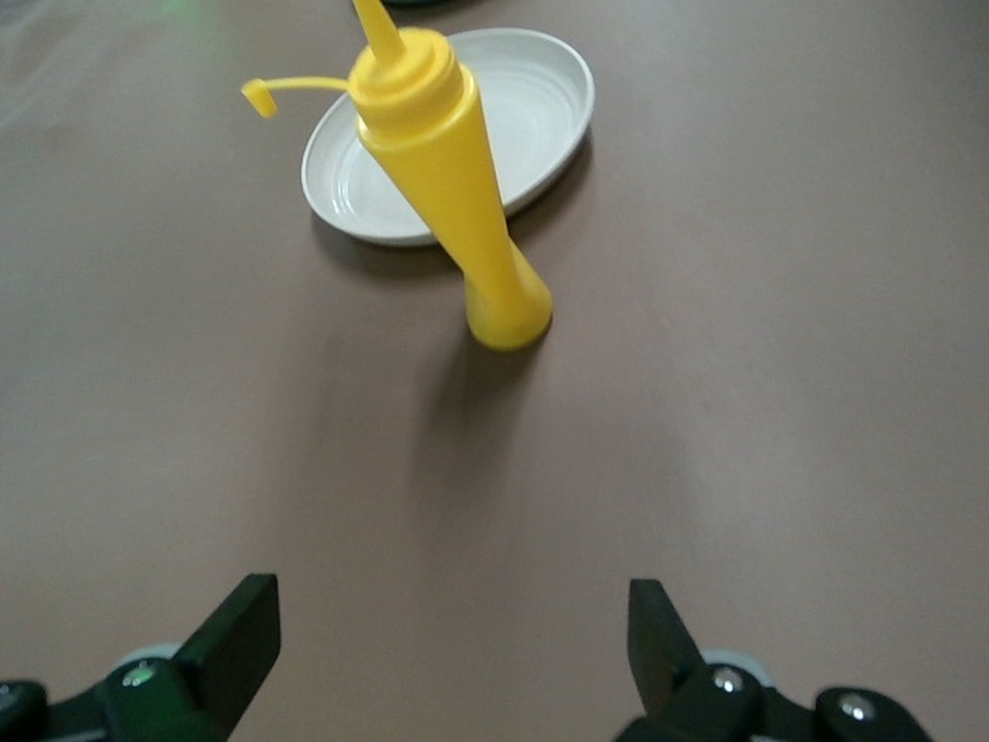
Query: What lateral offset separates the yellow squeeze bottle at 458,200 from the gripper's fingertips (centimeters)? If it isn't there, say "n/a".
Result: left: 0.3 cm
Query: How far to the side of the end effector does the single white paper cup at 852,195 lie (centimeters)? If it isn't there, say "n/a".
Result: n/a
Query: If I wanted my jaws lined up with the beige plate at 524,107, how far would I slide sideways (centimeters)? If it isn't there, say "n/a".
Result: right: 3.1 cm
